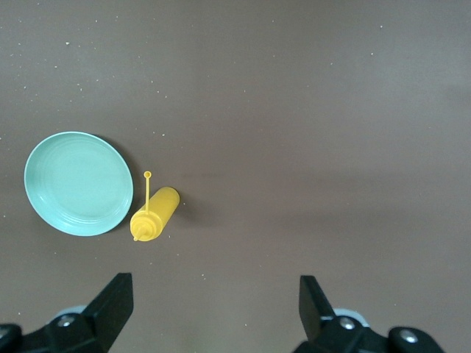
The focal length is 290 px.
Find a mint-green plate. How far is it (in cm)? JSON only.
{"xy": [77, 178], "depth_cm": 53.6}
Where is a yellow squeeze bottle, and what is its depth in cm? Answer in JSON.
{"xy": [149, 220], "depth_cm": 40.4}
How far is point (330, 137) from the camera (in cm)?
52.7
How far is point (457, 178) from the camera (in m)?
0.546
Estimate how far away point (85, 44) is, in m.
0.490
